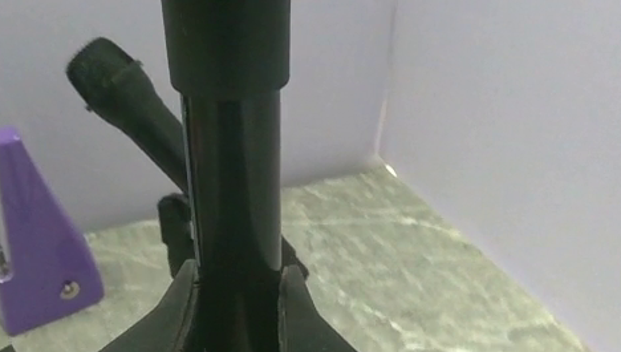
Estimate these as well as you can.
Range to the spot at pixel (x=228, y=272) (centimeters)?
The depth is 11.4 cm.
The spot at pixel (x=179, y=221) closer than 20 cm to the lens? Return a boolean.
False
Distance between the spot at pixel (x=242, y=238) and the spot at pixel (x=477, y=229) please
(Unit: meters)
~0.643 m
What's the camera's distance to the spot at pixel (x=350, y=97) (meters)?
Around 0.845 m.
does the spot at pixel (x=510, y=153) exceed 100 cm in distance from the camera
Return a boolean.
False
